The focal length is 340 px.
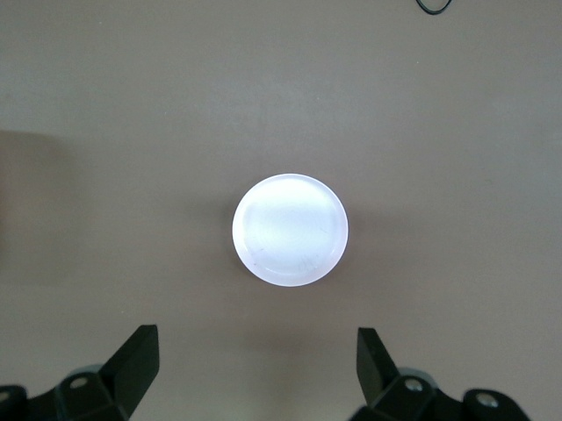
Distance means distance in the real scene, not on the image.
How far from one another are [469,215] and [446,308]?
0.539ft

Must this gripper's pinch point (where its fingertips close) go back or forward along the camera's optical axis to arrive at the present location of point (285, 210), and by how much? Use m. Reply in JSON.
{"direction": "forward", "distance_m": 0.387}

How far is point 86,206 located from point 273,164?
318 mm

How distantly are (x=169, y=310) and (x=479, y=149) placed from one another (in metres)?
0.577

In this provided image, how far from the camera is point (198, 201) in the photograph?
1.819 feet

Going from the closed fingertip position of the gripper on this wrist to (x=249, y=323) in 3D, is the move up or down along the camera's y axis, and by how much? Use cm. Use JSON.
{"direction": "down", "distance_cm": 13.4}

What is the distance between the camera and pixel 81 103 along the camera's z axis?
0.530 meters

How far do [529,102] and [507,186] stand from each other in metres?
0.132

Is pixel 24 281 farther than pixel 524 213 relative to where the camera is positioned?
Yes

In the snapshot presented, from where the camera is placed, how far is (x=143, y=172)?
0.547 metres

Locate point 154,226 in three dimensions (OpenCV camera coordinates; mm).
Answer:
(-213, 25, 563)

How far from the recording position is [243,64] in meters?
0.516

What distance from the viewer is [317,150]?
1.762 feet

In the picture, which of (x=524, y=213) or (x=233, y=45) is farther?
(x=524, y=213)

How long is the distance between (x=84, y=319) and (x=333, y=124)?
0.543 meters

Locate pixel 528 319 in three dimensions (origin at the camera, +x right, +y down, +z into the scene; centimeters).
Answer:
(42.2, 18.6, 58.0)

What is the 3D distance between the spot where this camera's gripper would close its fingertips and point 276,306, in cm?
43.3

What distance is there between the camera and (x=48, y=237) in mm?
569

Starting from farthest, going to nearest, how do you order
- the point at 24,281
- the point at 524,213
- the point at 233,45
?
the point at 24,281 > the point at 524,213 > the point at 233,45

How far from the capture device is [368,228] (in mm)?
558

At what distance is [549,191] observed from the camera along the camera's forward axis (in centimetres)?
54.2

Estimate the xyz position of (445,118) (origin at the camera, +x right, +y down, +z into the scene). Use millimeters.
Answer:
(252, -145, 525)

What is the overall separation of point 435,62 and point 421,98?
56 mm

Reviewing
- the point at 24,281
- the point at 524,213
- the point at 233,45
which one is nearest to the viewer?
the point at 233,45

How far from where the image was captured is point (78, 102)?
53.0 cm

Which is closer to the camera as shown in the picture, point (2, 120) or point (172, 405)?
point (2, 120)

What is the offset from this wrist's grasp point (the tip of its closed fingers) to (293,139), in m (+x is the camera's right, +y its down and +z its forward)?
(0.027, -0.175, 0.371)
